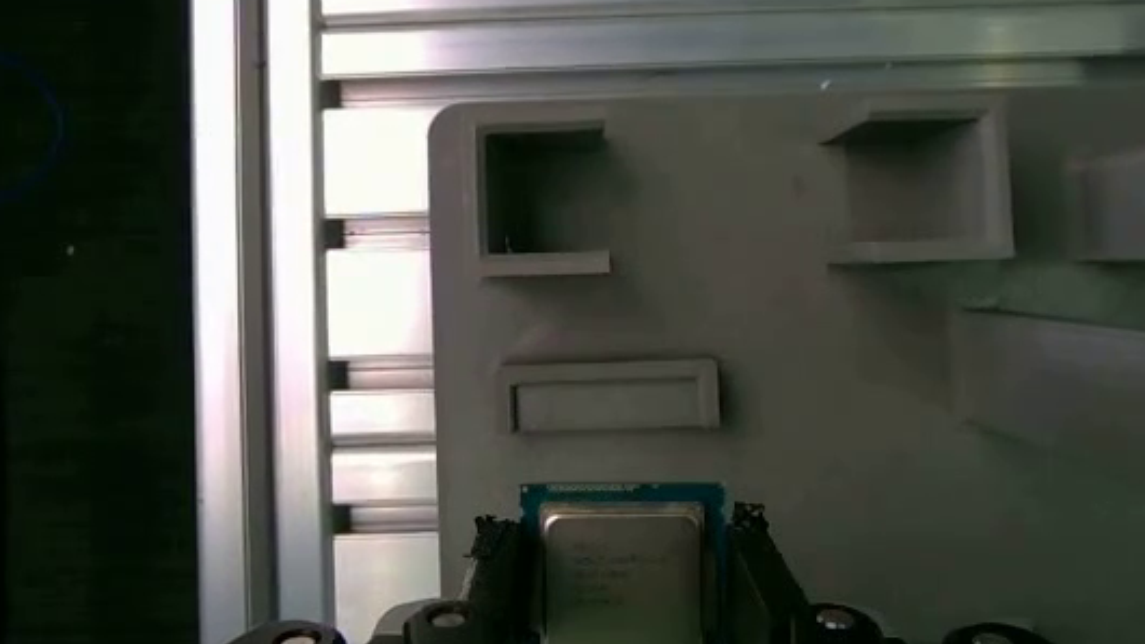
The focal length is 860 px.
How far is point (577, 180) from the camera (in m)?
0.235
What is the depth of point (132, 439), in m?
1.089
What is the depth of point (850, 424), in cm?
23.3
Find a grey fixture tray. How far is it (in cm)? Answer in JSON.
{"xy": [696, 288], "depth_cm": 23.4}
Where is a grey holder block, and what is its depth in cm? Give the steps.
Location: (562, 396)
Edge pixels: (504, 400), (718, 392)
Size in the image = sqrt((718 - 504)**2 + (400 - 392)**2) = 214 px
Physical size ~ 5.6 cm
Distance = focal length * physical size / size in the image = 860 * 5.6 / 214 = 22.5 cm
